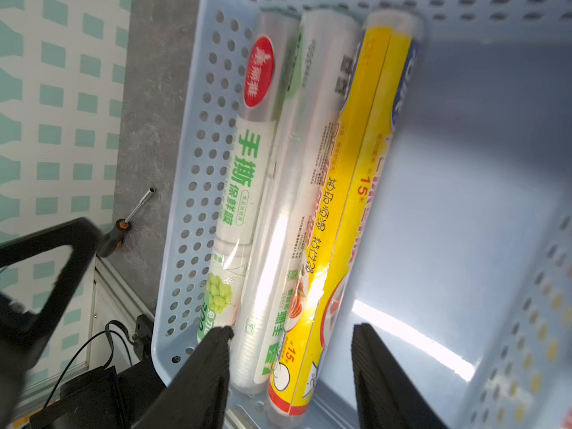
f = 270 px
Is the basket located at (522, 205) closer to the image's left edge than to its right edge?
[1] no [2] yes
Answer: 1
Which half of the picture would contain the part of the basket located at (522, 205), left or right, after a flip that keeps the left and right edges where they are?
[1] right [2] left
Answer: 1
